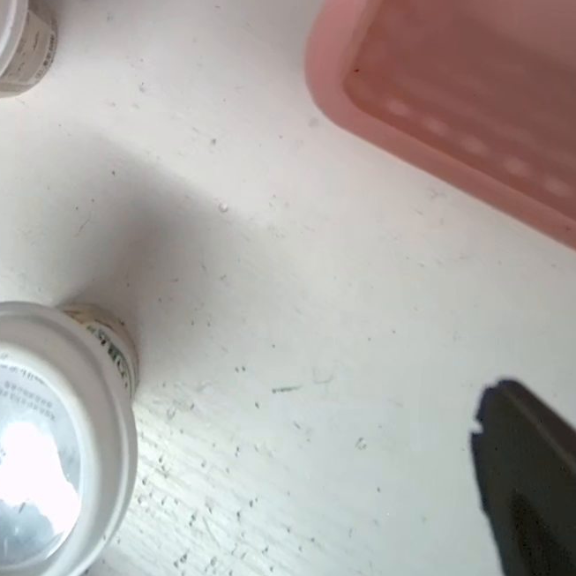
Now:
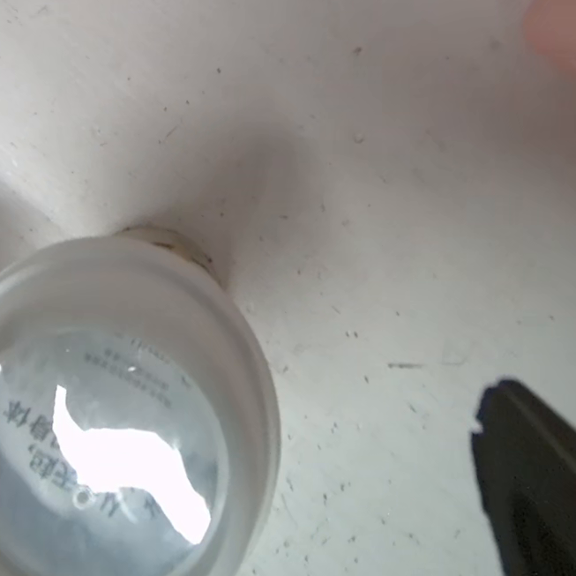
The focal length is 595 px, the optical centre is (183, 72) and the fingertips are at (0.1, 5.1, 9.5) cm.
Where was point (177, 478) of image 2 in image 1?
[57, 470]
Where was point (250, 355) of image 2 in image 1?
[103, 371]
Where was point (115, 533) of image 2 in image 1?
[16, 518]
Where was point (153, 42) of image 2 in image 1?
[63, 158]
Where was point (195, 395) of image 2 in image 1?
[64, 405]
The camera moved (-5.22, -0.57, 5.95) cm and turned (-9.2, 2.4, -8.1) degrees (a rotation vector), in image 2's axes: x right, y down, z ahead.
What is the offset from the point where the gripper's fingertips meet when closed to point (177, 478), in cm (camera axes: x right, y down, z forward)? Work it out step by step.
Match in image 1: (57, 470)
Lens distortion: small
Corrected for the turn = (57, 470) rotated by (9.2, -2.4, 8.1) degrees = (-2, 327)
Disparity in x = -2 - 177 = -179 px
Pixels from centre = -2 - 183 = -185 px
Depth = (focal length · move right - pixels from centre · move ahead) / disparity = (595 · (-5.22) - (-185) · 5.95) / (-179) = (-3105.9 - (-1100.75)) / (-179) = -2005.15 / (-179) = 11.2 cm
Right of the camera ≈ -0.1 cm
Down from the camera ≈ 7.1 cm
From the fingertips = (right, down, depth) - fingertips = (-0.1, 7.1, 11.2) - (0.1, 5.1, 9.5) = (-0.2, 2.0, 1.7) cm
Is that point where the fingertips would close? no
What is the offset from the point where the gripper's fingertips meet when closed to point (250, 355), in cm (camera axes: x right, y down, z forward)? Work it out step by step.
Match in image 1: (103, 371)
Lens distortion: small
Corrected for the turn = (103, 371) rotated by (9.2, -2.4, 8.1) degrees = (51, 247)
Disparity in x = 51 - 250 = -199 px
Pixels from centre = 51 - 183 = -132 px
Depth = (focal length · move right - pixels from centre · move ahead) / disparity = (595 · (-5.22) - (-132) · 5.95) / (-199) = (-3105.9 - (-785.4)) / (-199) = -2320.5 / (-199) = 11.7 cm
Right of the camera ≈ 1.3 cm
Down from the camera ≈ 5.2 cm
From the fingertips = (right, down, depth) - fingertips = (1.3, 5.2, 11.7) - (0.1, 5.1, 9.5) = (1.2, 0.1, 2.2) cm
Is that point where the fingertips would close? no
